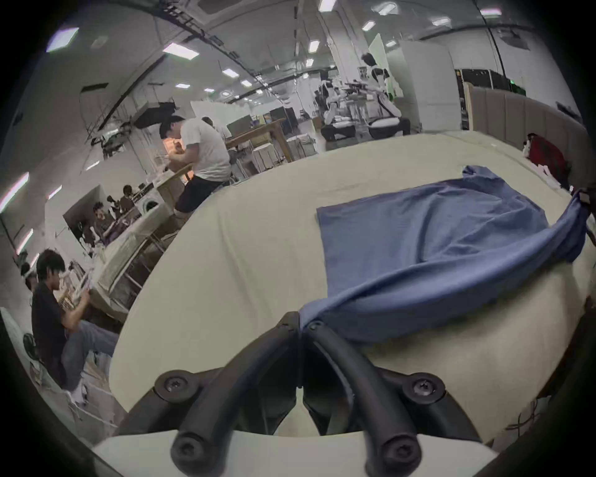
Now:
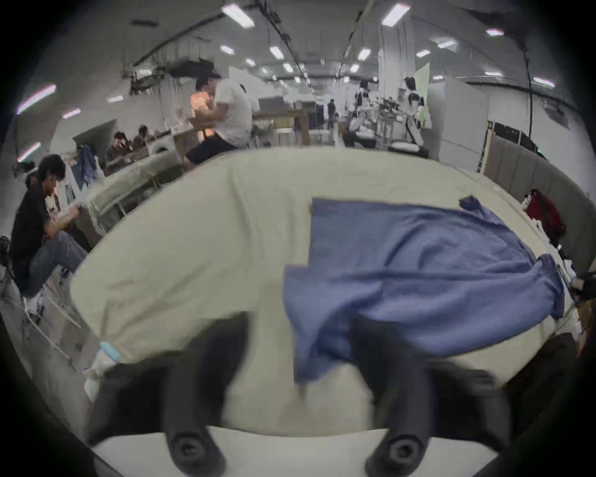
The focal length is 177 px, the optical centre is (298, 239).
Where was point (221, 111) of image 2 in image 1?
[193, 153]
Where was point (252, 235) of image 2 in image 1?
[262, 315]
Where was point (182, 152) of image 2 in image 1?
[171, 202]
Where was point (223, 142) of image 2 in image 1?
[206, 181]
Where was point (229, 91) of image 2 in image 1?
[195, 131]
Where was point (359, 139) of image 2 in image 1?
[338, 129]
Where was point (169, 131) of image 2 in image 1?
[151, 185]
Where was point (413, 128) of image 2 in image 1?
[386, 101]
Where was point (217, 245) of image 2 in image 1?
[230, 334]
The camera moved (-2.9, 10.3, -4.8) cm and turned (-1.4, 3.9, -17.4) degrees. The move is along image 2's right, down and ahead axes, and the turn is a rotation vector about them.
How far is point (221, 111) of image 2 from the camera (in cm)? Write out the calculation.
In image 1: (193, 153)
Lens distortion: too large to triangulate
Estimated depth ~ 109.8 cm
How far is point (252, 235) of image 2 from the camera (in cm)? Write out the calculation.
In image 1: (262, 315)
Lens distortion: too large to triangulate
Estimated depth ~ 32.4 cm
